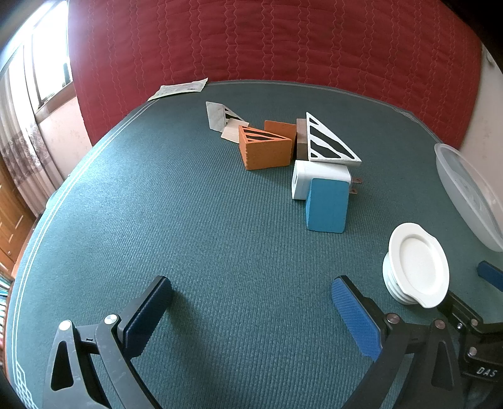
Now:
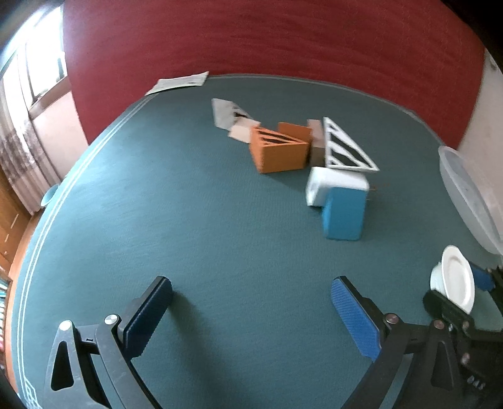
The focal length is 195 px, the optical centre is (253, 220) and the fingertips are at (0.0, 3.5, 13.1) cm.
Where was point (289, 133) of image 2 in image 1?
[274, 130]
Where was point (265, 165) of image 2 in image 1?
[250, 161]
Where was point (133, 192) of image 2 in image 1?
[129, 190]
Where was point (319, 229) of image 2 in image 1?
[302, 222]
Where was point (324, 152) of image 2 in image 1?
[307, 146]
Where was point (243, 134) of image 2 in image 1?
[233, 134]
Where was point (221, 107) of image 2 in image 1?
[214, 110]
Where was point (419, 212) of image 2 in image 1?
[413, 206]
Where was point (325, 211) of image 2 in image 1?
[306, 203]
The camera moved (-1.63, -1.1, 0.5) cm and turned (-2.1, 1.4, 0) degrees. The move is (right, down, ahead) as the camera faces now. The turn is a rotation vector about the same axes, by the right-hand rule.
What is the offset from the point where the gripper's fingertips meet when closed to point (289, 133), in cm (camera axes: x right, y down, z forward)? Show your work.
Same point in image 1: (274, 130)
Lens distortion: too large to triangulate
Depth ≈ 15.8 cm
Right of the camera ≈ 3.1 cm
Down from the camera ≈ -7.7 cm
From the fingertips = (right, down, depth) − fingertips = (3.1, -7.7, 15.8) − (0.0, 3.5, 13.1) = (3.1, -11.2, 2.7) cm
Between the fingers? no
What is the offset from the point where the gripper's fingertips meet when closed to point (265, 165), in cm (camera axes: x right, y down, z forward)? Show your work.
Same point in image 1: (250, 161)
Lens distortion: small
Corrected for the turn = (250, 161) rotated by (2.1, -1.4, 0) degrees = (245, 153)
Disparity in x = 245 − 265 = -20 px
Pixels from centre = 245 − 253 = -8 px
Depth = (focal length × move right − pixels from centre × move ahead) ÷ disparity = (195 × (-1.63) − (-8) × 0.5) ÷ (-20) = (-317.85 − (-4)) ÷ (-20) = -313.85 ÷ (-20) = 15.7 cm
Right of the camera ≈ 0.9 cm
Down from the camera ≈ -4.6 cm
From the fingertips = (right, down, depth) − fingertips = (0.9, -4.6, 15.7) − (0.0, 3.5, 13.1) = (0.9, -8.1, 2.6) cm
Between the fingers? no
